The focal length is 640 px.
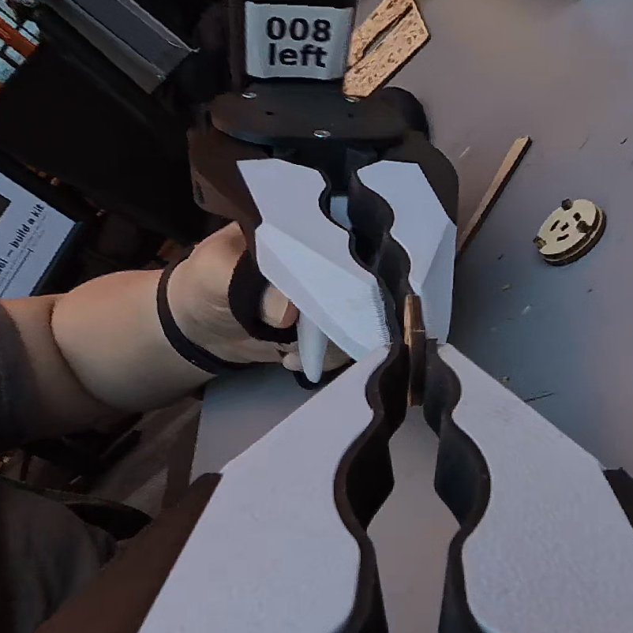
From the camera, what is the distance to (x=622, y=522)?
7.6cm

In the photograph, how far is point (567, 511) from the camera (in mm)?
79

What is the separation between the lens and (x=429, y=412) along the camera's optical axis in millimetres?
122

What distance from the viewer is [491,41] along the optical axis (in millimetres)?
385

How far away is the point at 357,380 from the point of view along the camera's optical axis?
11.7cm

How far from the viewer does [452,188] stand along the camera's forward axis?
22.0 centimetres

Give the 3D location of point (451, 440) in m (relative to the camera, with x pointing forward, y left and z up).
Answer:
(0.098, -0.023, -0.020)

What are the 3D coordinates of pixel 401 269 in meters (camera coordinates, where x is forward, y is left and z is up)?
(0.180, -0.026, 0.012)

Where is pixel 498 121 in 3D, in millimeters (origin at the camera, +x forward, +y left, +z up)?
(322, -95, 95)

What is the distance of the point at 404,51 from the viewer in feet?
1.590

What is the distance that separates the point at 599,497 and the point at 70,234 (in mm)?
921

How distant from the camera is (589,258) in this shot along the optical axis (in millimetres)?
213

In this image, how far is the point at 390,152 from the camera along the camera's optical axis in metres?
0.241
